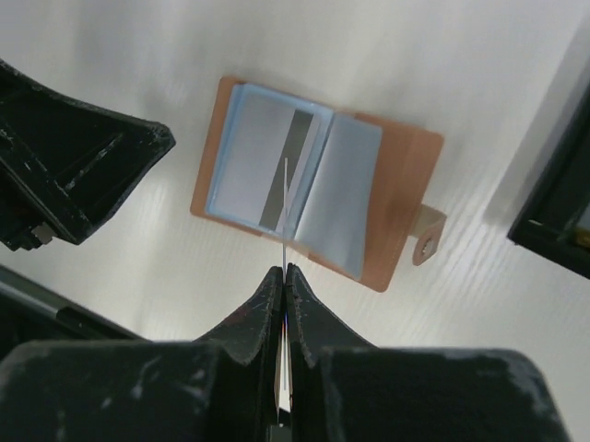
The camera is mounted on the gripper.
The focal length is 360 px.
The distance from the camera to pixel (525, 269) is 23.9 cm.
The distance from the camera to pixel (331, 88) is 24.4 cm.
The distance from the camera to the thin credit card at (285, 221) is 26.4 cm.
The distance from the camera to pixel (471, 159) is 23.4 cm.
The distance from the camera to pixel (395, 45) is 23.1 cm.
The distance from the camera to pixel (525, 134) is 22.5 cm.
